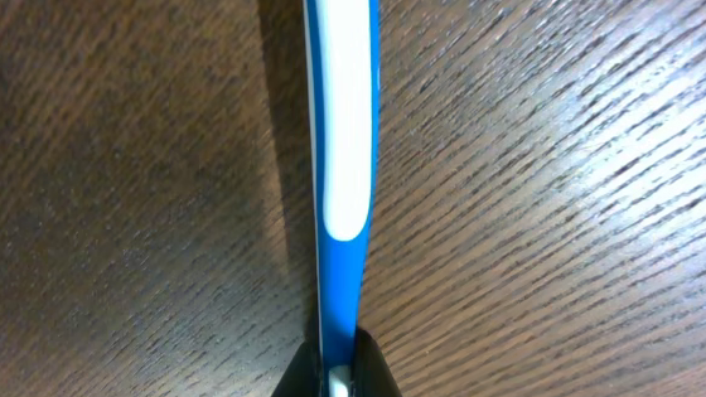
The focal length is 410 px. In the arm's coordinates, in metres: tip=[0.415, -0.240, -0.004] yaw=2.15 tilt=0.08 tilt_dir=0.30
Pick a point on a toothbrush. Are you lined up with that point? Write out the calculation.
Toothbrush: pixel (334, 93)
Where the gripper would land: (325, 362)
Gap right in the picture ≈ 0.001 m
Gap up in the picture ≈ 0.062 m
Picture right, in the arm's axes = (cos(yaw), sin(yaw)) = (cos(2.15), sin(2.15)) = (-0.547, 0.837)
Picture up, in the arm's axes = (-sin(yaw), cos(yaw)) = (-0.837, -0.547)
Move = gap right × picture right + gap up × picture up = 0.001 × (-0.547, 0.837) + 0.062 × (-0.837, -0.547) = (-0.052, -0.033) m
Goal = tip + move = (0.415, -0.240) + (-0.052, -0.033) = (0.363, -0.273) m
Distance to move = √((-0.052)² + (-0.033)²) = 0.062 m
Lined up (within 0.02 m)? 0.062 ≥ 0.02, so no
